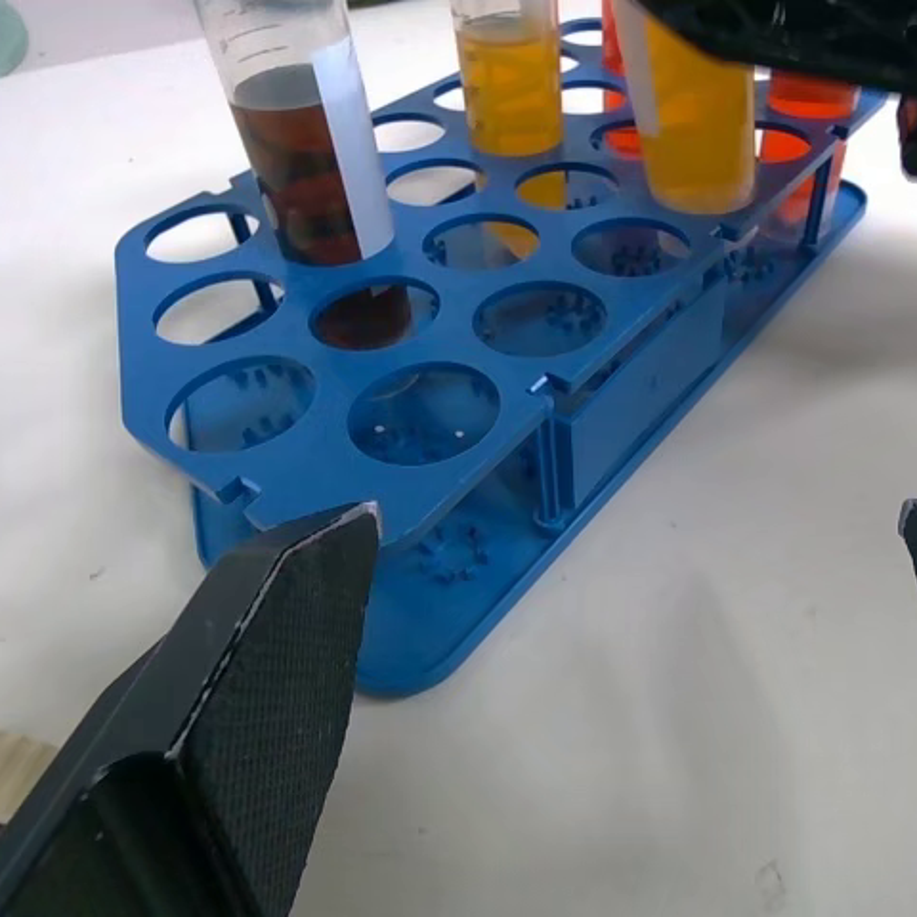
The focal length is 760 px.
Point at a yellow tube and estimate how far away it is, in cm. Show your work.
Pixel: (698, 117)
Edge pixels: (634, 113), (753, 93)
Size in the image = √((753 − 634)² + (113 − 93)²) = 121 px
Real size ≈ 2.8 cm
Distance from the camera = focal length × real size ÷ size in the image = 760 × 2.8 ÷ 121 = 17.6 cm
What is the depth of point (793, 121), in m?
0.23
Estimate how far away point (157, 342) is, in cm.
15.9
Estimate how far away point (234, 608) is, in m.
0.07
